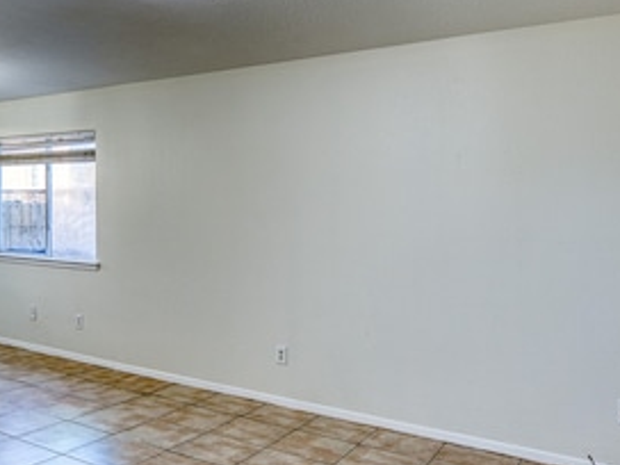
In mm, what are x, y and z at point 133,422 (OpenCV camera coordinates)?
(-1091, 1159, 3687)

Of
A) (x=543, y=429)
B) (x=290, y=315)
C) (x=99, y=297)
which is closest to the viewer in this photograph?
(x=543, y=429)

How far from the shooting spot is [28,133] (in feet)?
17.5

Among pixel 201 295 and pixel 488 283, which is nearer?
pixel 488 283

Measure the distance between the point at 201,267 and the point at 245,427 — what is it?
4.09ft

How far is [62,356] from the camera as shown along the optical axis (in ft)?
17.0

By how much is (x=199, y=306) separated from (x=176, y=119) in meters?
1.41

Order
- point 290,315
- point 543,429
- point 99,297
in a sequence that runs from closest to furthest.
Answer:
point 543,429, point 290,315, point 99,297

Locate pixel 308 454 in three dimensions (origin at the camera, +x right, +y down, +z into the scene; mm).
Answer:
(-37, 1189, 3432)

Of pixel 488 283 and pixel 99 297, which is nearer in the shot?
pixel 488 283

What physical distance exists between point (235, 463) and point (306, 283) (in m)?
1.32

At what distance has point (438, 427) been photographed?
3817 mm

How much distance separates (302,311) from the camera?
419 centimetres

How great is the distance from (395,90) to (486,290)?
4.16ft

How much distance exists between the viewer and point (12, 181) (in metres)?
5.57

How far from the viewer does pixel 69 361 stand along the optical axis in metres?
5.10

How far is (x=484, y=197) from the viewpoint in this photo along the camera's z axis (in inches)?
145

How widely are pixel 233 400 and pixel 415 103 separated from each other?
2282 millimetres

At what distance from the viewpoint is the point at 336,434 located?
3.79 meters

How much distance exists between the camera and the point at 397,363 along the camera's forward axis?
391 centimetres

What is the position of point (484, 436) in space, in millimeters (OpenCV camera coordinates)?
(912, 1120, 3711)

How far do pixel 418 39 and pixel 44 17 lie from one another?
2.10 meters

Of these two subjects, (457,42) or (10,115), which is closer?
(457,42)
